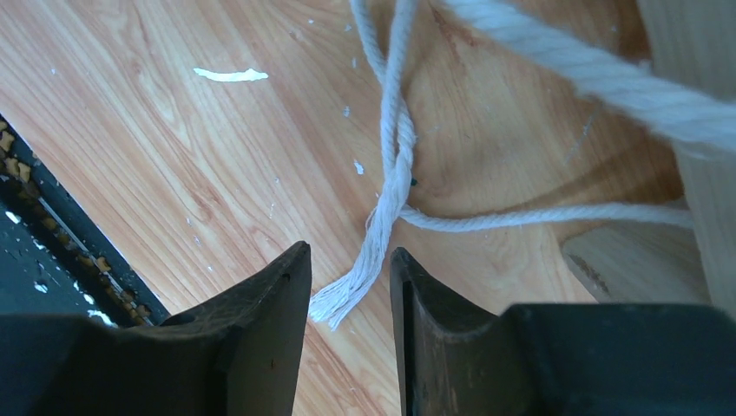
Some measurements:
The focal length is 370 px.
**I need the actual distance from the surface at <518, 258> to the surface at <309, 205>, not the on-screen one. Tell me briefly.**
Around 0.106 metres.

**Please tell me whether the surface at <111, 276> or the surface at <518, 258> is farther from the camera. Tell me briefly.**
The surface at <111, 276> is deeper.

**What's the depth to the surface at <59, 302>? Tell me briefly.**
Around 0.214 metres.

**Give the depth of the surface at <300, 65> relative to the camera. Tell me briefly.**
Approximately 0.164 metres.

